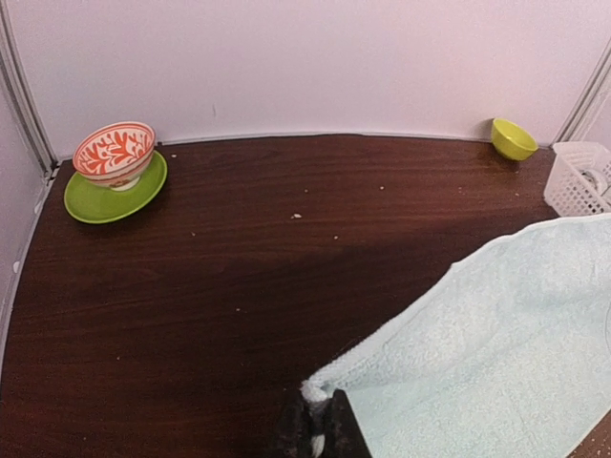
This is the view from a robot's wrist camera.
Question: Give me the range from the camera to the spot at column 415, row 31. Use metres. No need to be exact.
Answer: 0.42 metres from the camera.

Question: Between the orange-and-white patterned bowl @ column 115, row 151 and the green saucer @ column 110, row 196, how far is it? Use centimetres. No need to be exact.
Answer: I'd say 7 centimetres.

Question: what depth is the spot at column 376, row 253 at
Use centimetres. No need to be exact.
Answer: Depth: 38 centimetres.

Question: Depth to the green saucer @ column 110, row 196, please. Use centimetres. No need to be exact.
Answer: Somewhere near 37 centimetres.

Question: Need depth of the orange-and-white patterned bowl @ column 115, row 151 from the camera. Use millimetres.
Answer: It's roughly 385 millimetres from the lens.

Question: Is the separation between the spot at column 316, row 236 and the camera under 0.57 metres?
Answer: yes

